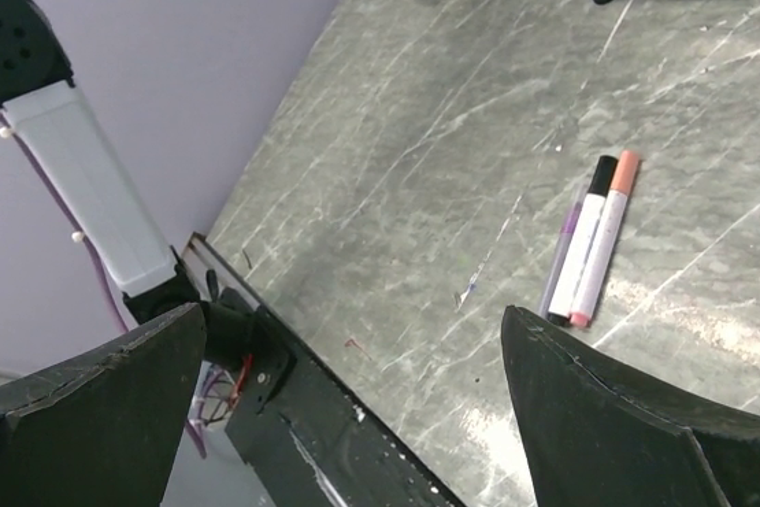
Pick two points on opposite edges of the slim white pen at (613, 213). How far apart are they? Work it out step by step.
Real size ~ 12.3 cm
Endpoints: (577, 325), (633, 152)
Apparent size = sqrt((633 - 577)**2 + (325 - 152)**2) = 182 px
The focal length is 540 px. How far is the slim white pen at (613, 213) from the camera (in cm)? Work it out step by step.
Depth = focal length * real size / apparent size = 540 * 12.3 / 182 = 36.5 cm
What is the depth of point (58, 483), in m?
0.081
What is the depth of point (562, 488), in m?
0.103
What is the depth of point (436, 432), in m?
0.391
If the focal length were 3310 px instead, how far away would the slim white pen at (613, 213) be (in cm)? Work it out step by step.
Depth = focal length * real size / apparent size = 3310 * 12.3 / 182 = 223.7 cm
